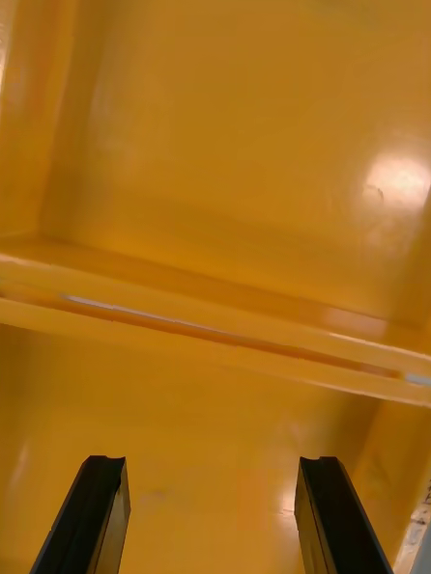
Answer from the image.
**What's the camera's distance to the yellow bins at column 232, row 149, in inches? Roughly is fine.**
10 inches.

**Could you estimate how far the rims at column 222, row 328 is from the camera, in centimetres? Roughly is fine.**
22 centimetres.

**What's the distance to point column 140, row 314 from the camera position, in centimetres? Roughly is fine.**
22 centimetres.

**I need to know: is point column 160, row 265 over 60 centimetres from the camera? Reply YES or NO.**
NO.

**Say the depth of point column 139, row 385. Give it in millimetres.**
296 millimetres.

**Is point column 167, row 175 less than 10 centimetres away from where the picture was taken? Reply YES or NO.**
NO.

